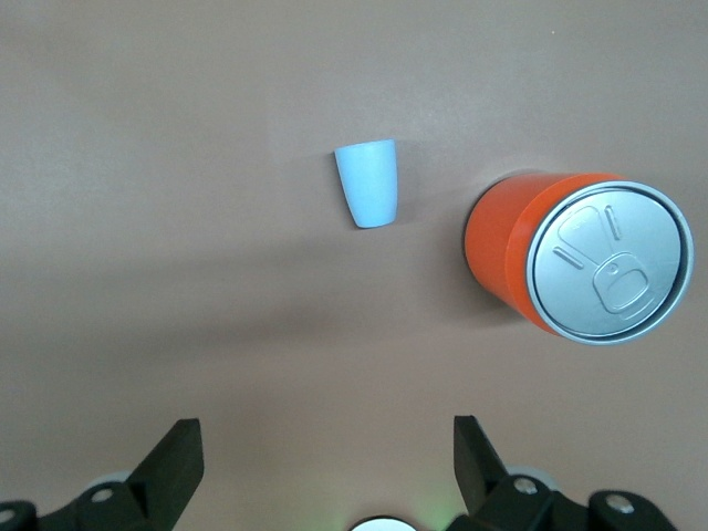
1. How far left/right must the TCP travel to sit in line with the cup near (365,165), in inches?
right: 1.0
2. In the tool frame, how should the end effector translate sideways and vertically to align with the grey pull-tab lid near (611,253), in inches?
right: 10.2; up: 1.7
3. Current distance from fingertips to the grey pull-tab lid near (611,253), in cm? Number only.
36.6
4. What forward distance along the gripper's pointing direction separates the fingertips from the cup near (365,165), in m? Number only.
0.380
